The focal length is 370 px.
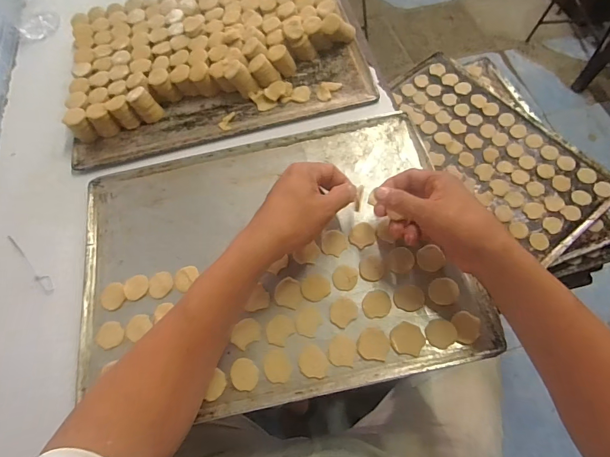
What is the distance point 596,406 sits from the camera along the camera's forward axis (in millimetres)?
311

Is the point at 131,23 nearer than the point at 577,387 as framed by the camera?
No

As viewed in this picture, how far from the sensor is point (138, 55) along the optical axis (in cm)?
56.8

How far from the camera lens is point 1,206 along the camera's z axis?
1.686 ft

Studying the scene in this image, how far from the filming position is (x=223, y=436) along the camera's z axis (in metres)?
0.51

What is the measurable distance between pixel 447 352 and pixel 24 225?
555 mm

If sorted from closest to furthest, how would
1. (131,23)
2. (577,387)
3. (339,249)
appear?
(577,387) < (339,249) < (131,23)

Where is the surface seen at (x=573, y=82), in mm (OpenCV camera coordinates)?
(1078, -585, 1467)

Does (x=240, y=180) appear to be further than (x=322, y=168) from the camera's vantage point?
Yes

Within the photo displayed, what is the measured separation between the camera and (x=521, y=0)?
1.74 metres

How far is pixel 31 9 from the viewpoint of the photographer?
0.66 meters

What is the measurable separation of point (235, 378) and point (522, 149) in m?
0.65

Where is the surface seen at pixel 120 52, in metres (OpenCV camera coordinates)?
(-0.287, -0.275, 0.570)

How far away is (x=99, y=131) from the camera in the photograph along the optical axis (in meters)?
0.54

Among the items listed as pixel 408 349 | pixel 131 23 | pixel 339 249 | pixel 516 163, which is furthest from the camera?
pixel 516 163

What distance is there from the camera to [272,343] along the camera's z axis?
0.40 m

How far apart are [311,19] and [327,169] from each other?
0.29 meters

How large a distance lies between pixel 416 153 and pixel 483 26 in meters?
1.66

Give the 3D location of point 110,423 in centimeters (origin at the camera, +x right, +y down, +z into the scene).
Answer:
(-15.1, 15.1, 28.4)

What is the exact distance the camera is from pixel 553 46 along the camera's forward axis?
155.1 centimetres

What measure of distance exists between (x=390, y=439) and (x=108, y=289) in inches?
17.01

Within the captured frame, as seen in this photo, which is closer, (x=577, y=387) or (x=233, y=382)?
(x=577, y=387)

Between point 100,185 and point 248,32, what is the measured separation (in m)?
0.32
